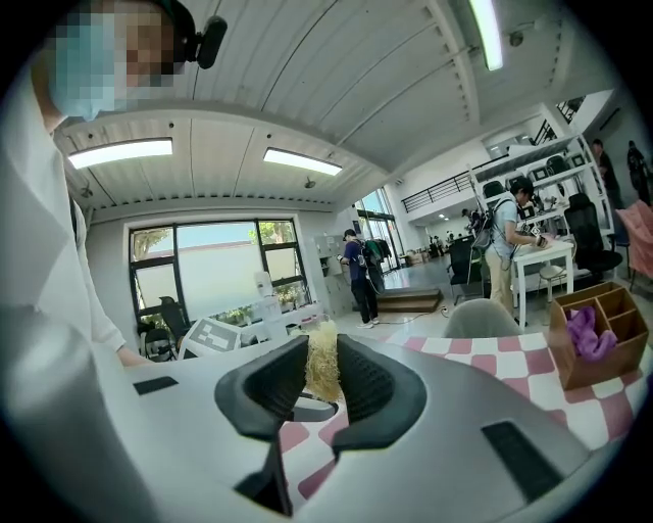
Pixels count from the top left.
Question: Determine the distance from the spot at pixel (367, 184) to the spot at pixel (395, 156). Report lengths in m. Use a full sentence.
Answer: From the spot at pixel (367, 184) to the spot at pixel (395, 156) it is 0.9m.

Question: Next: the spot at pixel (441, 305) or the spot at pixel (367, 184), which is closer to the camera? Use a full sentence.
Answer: The spot at pixel (441, 305) and the spot at pixel (367, 184) differ in depth, and the closer of them is the spot at pixel (441, 305).

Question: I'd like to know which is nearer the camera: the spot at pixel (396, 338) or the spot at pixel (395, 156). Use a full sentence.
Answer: For the spot at pixel (396, 338) versus the spot at pixel (395, 156), closer to the camera is the spot at pixel (396, 338).

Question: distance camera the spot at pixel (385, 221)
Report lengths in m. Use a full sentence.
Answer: The photo places the spot at pixel (385, 221) at a depth of 4.9m.

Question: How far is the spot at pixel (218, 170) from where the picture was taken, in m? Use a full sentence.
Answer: The scene depth at the spot at pixel (218, 170) is 1.9m.

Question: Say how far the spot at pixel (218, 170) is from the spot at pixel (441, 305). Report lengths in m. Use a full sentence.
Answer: Taking depth into account, the spot at pixel (218, 170) and the spot at pixel (441, 305) are 4.1m apart.

